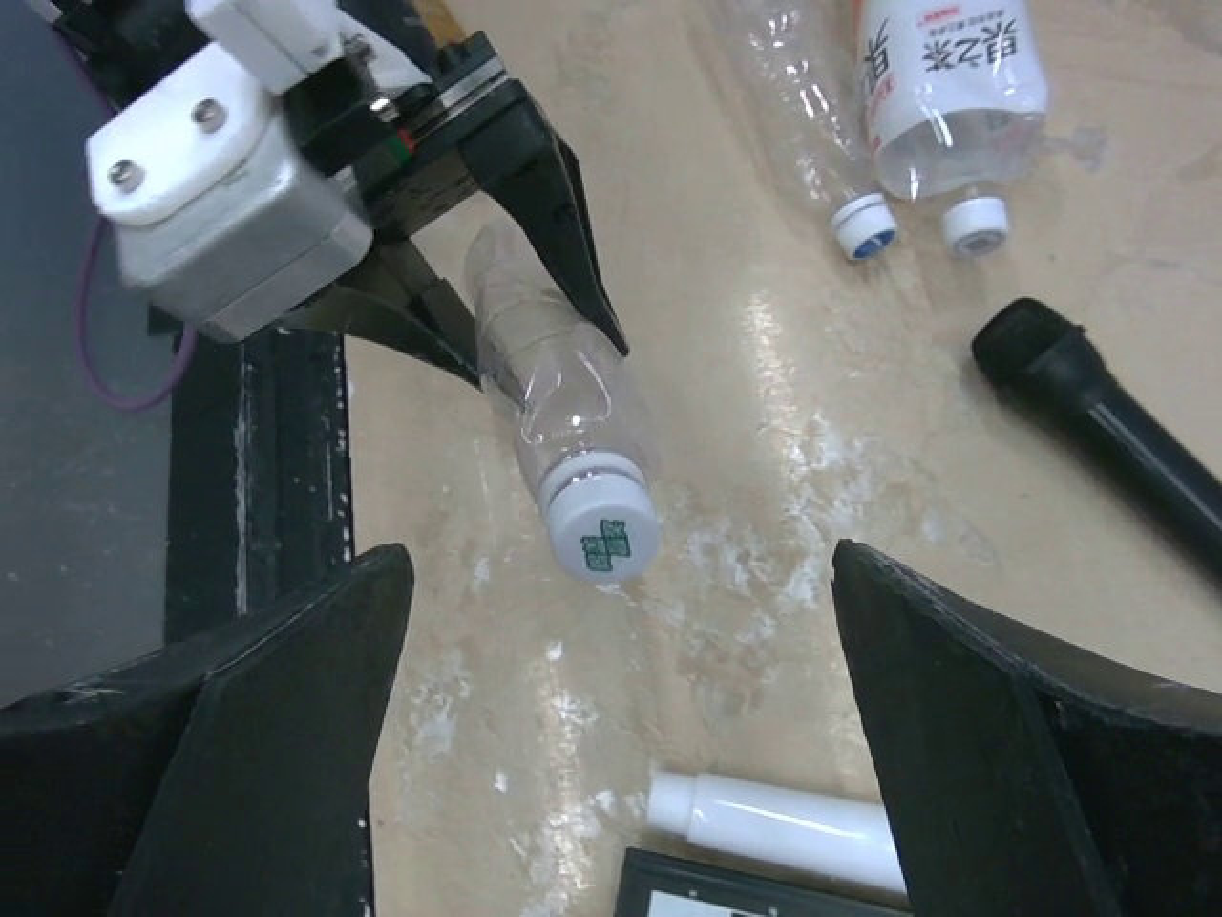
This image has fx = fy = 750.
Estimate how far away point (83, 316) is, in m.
0.485
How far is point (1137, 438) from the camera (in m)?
0.347
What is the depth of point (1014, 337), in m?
0.364
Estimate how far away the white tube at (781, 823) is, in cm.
31.0
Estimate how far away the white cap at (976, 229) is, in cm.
38.8
